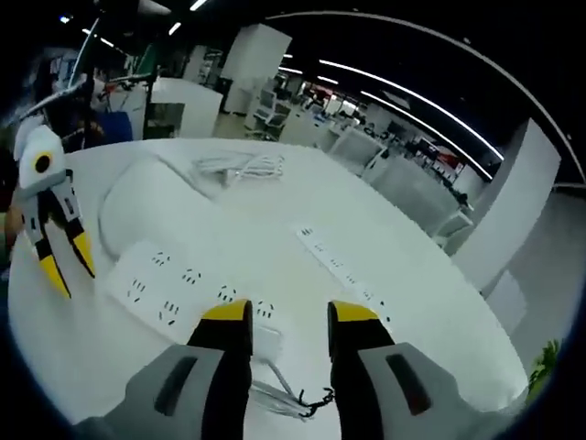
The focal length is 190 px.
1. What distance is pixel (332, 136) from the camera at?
214.0 cm.
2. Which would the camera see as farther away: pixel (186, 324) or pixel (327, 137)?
Pixel (327, 137).
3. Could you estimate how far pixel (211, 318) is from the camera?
8.4 cm.
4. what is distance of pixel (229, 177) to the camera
38.6 cm.
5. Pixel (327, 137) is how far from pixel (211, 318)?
239.3 cm.
